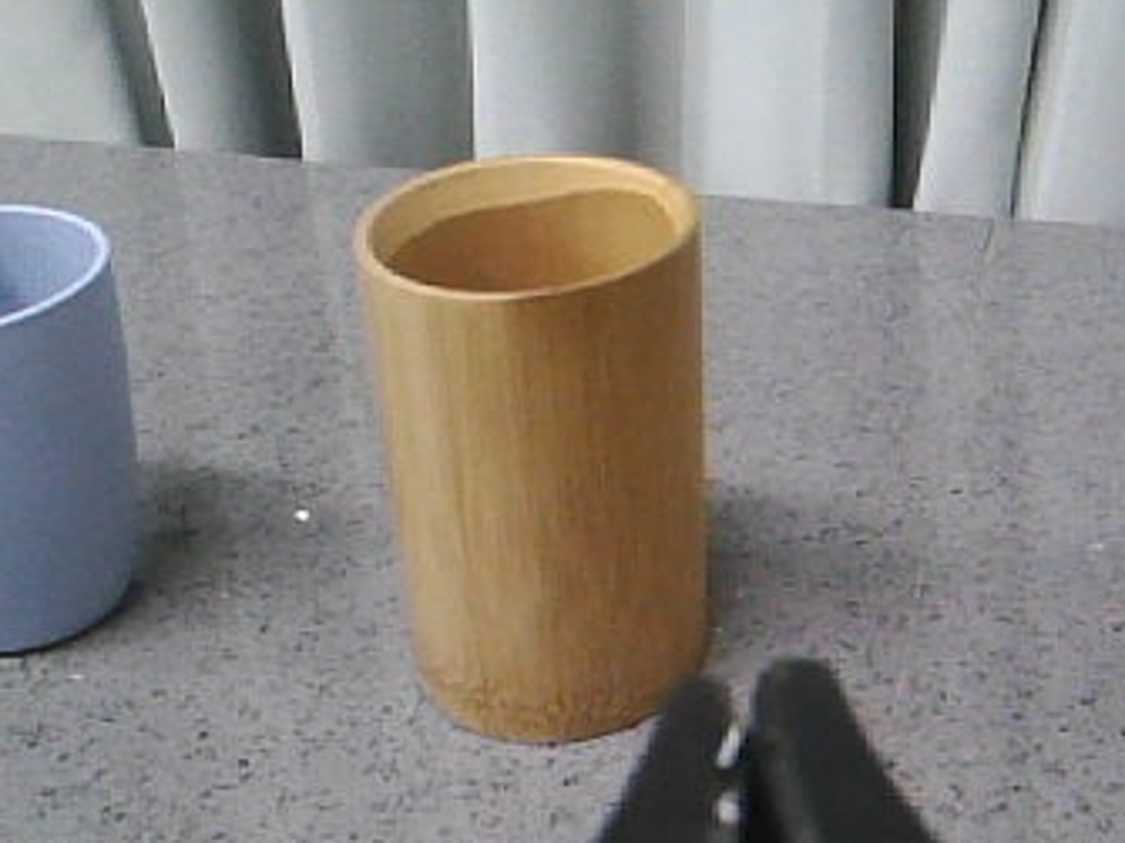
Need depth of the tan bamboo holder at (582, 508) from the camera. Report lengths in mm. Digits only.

383

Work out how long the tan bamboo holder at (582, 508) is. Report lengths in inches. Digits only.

5.7

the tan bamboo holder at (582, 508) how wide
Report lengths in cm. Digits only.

7.4

